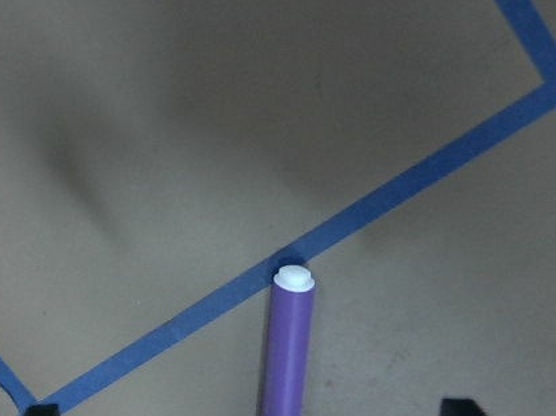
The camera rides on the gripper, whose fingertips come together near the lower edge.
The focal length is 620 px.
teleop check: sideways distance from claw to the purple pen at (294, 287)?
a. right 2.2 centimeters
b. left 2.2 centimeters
a.

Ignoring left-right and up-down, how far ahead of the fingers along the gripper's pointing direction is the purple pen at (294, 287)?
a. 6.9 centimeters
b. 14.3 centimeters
a.

